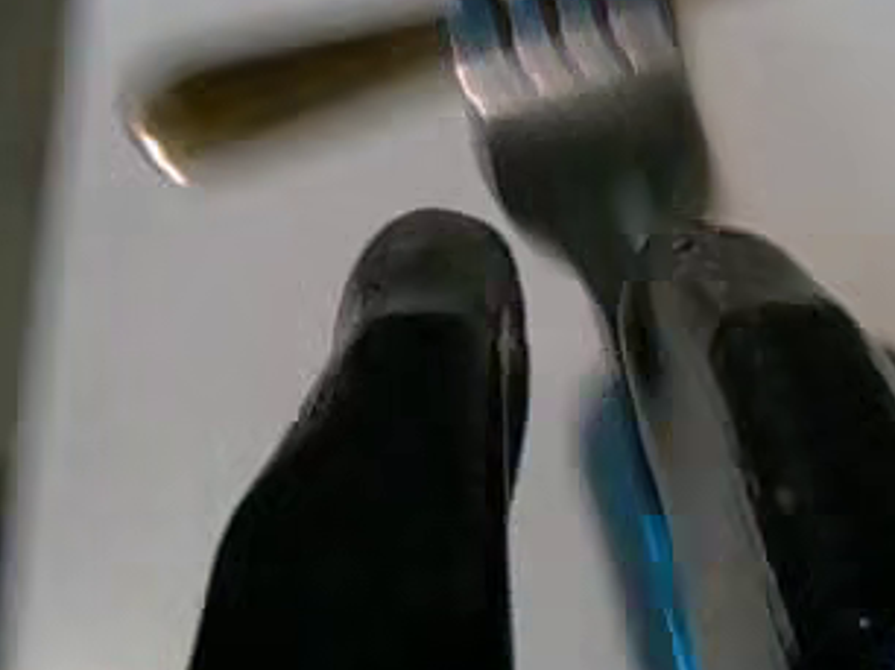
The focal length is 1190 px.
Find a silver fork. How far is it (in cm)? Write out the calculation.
Position in the image: (574, 71)
Opposite edges: (458, 72), (675, 22)
Size in pixels = √((675 - 458)² + (72 - 22)²) = 223 px
Real size ≈ 2.6 cm
Distance from the camera = focal length × real size / size in pixels = 1190 × 2.6 / 223 = 13.9 cm
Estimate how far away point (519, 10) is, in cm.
14.5
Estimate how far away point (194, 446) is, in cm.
12.9
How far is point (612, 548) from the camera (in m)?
0.114
